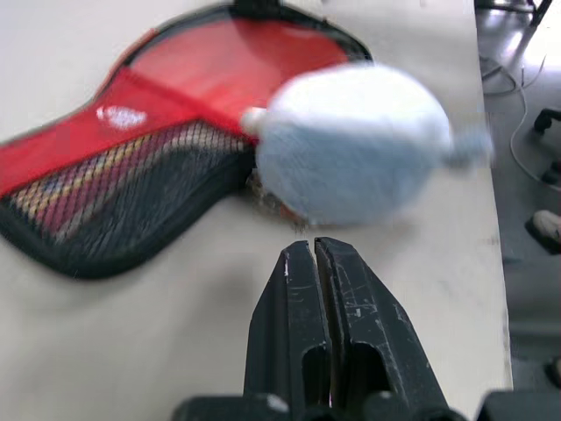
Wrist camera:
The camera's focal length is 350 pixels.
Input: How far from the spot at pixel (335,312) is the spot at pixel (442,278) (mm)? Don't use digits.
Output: One hundred eleven millimetres.
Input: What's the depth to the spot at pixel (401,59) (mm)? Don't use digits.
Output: Two hundred eighty millimetres.
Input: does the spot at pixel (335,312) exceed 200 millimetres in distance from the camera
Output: No.
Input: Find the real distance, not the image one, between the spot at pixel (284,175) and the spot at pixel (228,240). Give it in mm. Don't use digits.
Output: Forty-three millimetres.
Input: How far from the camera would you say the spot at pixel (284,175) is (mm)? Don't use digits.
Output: One hundred forty-seven millimetres.
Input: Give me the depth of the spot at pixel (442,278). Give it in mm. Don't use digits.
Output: One hundred fifty-seven millimetres.
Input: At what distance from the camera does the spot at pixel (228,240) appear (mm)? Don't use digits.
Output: One hundred sixty-three millimetres.
